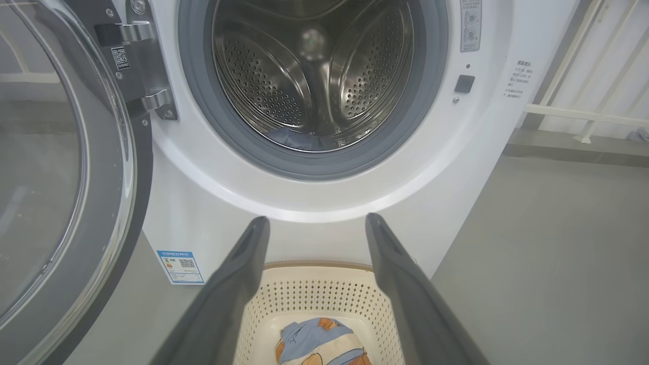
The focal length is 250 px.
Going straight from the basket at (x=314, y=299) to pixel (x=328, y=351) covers ten centimetres.
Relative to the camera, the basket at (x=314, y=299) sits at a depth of fifty-two centimetres.
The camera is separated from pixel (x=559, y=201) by ninety-seven centimetres.
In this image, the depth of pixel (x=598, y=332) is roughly fifty-four centimetres.
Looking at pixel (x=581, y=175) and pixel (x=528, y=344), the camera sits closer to pixel (x=528, y=344).
